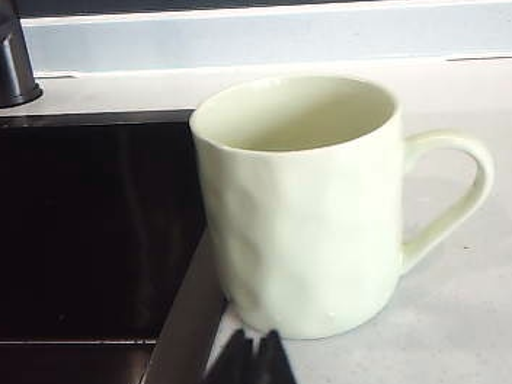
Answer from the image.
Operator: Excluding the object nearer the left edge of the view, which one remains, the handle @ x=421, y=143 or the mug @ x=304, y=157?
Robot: the handle
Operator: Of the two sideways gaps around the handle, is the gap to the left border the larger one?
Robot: yes
